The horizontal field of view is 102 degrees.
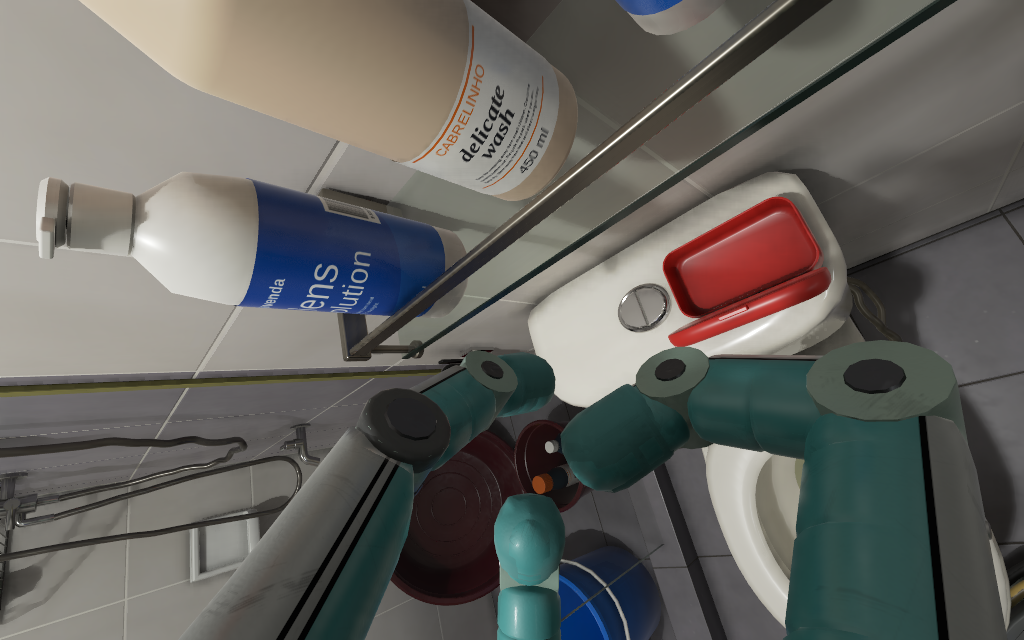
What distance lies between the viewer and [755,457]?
75.6 centimetres

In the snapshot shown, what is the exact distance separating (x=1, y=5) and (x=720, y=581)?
154.2 centimetres

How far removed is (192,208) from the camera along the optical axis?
0.167m

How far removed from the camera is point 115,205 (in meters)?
0.161

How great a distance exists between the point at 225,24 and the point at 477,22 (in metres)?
0.088

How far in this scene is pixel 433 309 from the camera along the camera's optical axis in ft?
0.858

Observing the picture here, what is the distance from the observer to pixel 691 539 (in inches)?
48.48

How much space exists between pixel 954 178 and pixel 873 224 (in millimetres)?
120

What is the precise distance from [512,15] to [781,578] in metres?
0.912

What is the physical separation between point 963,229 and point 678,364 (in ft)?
4.028

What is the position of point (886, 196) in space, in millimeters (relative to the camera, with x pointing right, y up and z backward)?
(561, 185, -628)

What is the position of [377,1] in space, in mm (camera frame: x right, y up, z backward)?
(-43, 101, -133)

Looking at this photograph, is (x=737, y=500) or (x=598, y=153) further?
(x=737, y=500)

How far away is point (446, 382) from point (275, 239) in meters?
0.133

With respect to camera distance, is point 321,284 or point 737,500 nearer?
point 321,284

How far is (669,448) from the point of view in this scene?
87 millimetres

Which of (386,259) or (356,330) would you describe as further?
(356,330)

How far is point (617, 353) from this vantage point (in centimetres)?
54.9

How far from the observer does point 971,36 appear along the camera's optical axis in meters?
0.342

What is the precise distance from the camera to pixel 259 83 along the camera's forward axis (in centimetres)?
13.2

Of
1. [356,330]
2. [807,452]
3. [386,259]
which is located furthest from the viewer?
[356,330]

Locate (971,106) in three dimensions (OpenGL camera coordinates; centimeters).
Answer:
(48.8, 22.7, -44.6)

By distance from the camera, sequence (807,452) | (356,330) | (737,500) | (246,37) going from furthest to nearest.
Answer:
(737,500)
(356,330)
(246,37)
(807,452)
